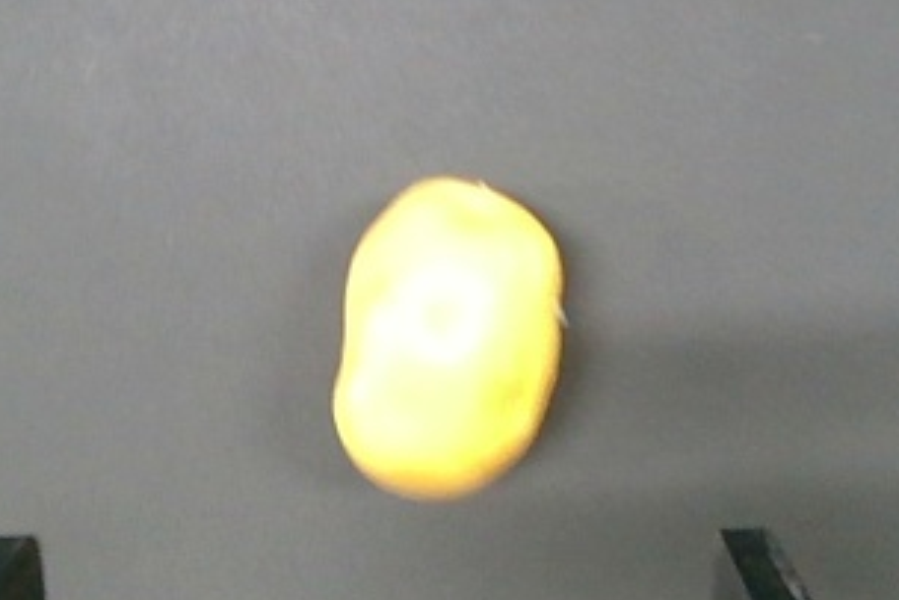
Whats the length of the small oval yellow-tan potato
Approximately 0.094 metres.
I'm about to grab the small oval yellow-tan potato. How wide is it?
Approximately 0.063 metres.
